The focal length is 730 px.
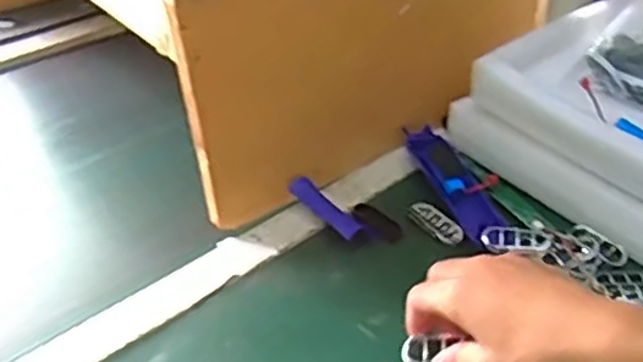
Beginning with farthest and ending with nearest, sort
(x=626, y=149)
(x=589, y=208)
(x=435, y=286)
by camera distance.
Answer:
(x=589, y=208) → (x=626, y=149) → (x=435, y=286)

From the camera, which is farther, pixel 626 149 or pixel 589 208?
pixel 589 208

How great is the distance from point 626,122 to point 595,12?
0.186 metres

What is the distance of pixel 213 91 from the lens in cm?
53.6

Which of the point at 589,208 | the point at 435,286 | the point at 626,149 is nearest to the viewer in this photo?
the point at 435,286

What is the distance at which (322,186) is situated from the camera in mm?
664

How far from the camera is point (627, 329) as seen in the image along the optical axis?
1.244 feet

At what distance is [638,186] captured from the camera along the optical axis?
51.8 centimetres

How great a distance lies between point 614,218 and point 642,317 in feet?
0.583

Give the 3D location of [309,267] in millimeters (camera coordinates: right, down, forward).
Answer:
(-7, 67, 577)

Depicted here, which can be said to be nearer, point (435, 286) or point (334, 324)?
point (435, 286)

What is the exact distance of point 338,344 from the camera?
513 millimetres

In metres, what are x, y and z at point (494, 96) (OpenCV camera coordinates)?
(0.146, -0.072, 0.607)

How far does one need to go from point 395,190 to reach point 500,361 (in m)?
0.233

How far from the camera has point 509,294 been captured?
1.335 feet

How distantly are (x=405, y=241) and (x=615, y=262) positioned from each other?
167 mm

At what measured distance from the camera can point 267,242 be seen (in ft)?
1.970

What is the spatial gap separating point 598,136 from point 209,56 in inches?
11.38

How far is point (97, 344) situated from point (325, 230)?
0.184 metres

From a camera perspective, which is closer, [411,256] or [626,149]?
[626,149]

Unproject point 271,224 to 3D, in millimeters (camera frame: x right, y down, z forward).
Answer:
(-38, 36, 618)

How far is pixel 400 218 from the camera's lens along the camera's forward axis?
0.606 m

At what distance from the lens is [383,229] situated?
0.594 m
